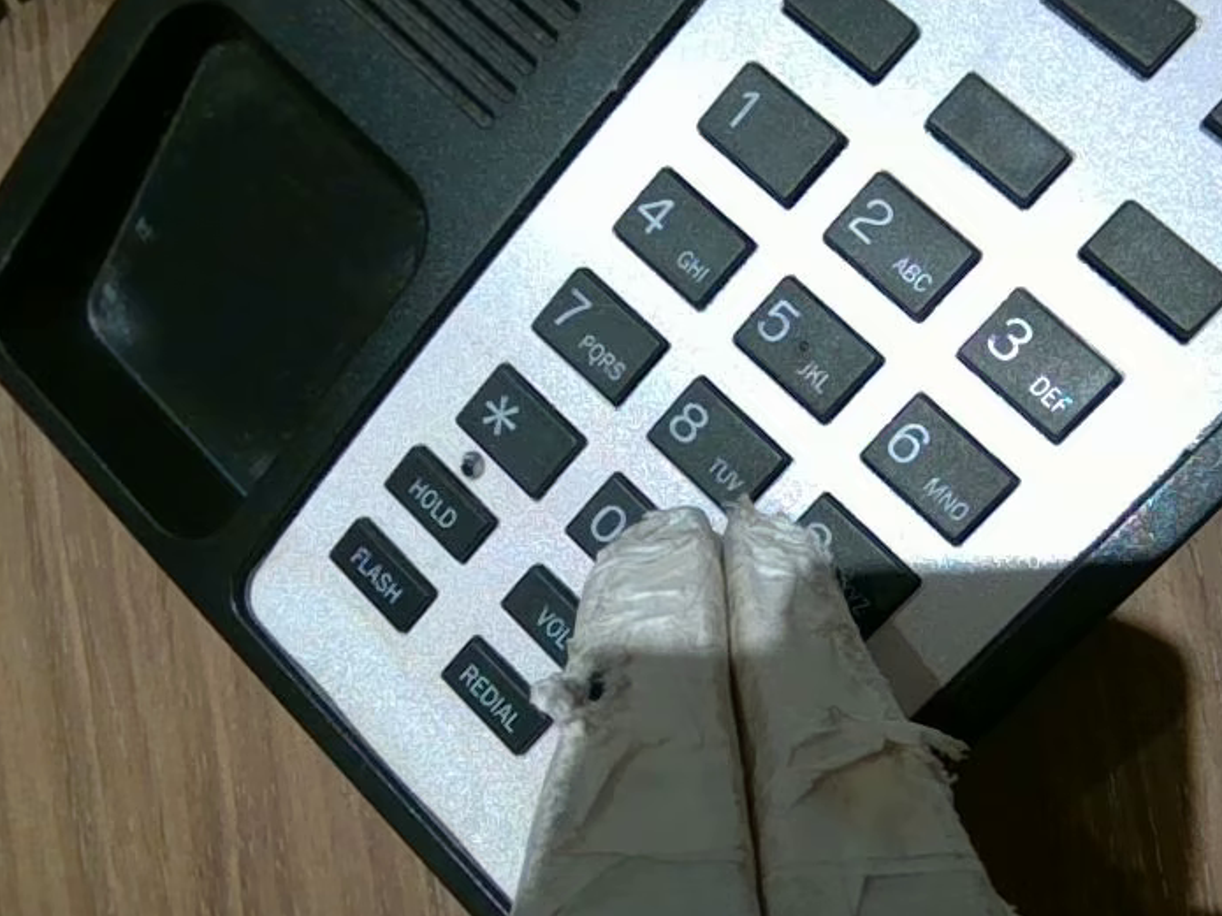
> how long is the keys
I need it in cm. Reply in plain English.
The physical length of the keys comes to roughly 1.5cm.
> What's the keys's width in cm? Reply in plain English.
For the keys, the width is 1.0cm.
